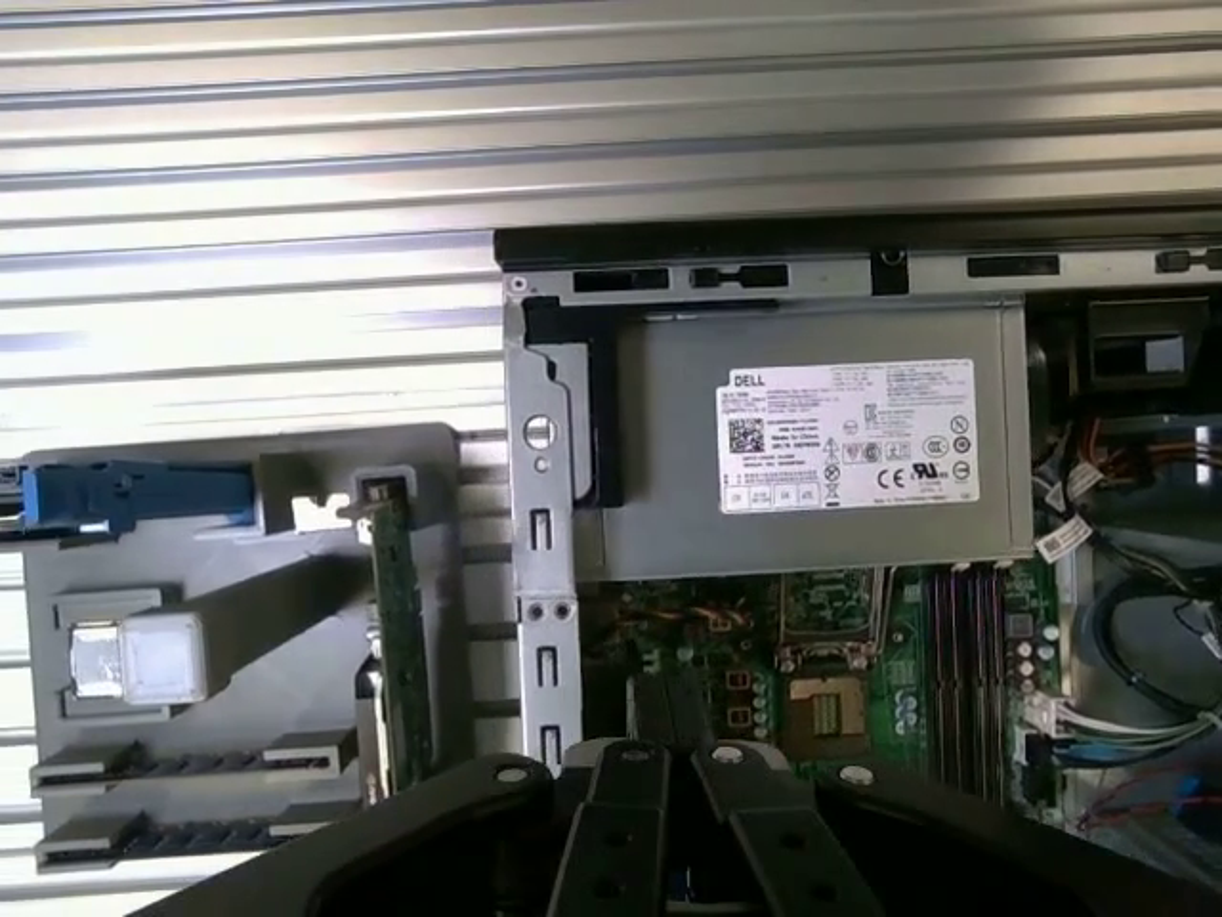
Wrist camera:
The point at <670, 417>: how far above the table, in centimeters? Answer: Around 15.3 centimetres.
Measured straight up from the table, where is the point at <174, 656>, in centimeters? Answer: Around 14.4 centimetres.
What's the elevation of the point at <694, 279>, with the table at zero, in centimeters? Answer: Around 16.3 centimetres.
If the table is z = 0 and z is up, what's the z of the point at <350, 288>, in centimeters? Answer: Around 0.0 centimetres.
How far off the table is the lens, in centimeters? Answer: Around 37.6 centimetres.
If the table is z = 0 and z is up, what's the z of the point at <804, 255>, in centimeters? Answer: Around 16.3 centimetres.
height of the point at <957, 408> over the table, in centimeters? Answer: Around 15.1 centimetres.
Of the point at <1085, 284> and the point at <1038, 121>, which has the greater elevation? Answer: The point at <1085, 284>.
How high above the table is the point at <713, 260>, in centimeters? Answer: Around 16.3 centimetres.
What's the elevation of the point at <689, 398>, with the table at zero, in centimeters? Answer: Around 15.3 centimetres.
